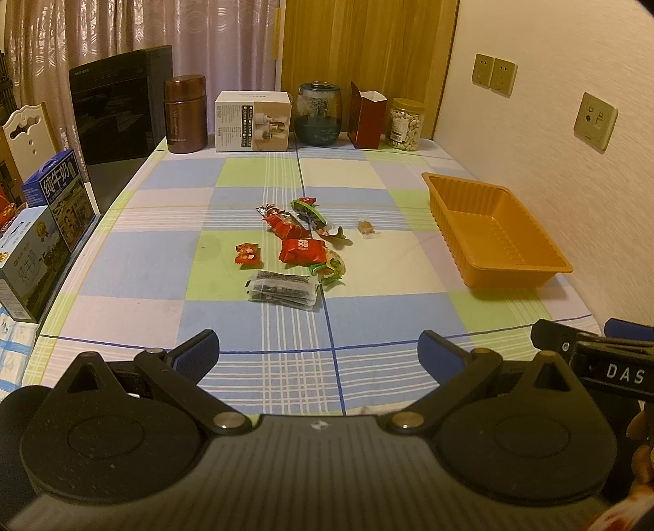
Using clock directions with 12 straight ahead, is the orange tray near <498, 246> nearer 3 o'clock or 9 o'clock for someone in front of the camera facing it?
9 o'clock
Moving the orange tray near <498, 246> the greatest distance sideways to touch a side border, which border, left or right, would it touch?
left
